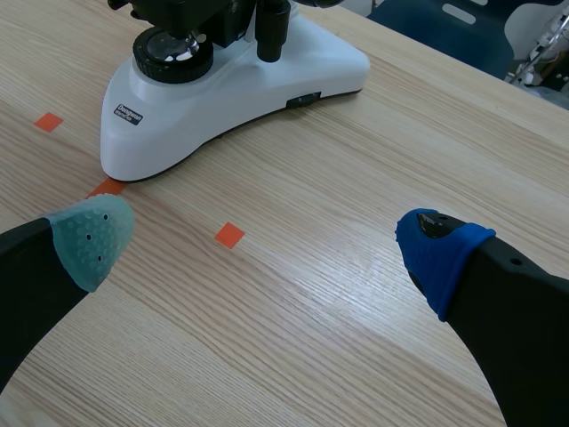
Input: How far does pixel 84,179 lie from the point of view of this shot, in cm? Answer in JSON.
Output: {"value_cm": 31}
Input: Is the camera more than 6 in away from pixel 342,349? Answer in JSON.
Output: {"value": true}
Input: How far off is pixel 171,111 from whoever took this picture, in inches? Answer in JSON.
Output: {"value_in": 11}
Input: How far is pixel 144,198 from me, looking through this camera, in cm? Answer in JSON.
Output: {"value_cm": 31}
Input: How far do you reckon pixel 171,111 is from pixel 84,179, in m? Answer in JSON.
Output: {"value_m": 0.11}
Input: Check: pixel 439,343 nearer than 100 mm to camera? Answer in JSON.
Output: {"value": false}
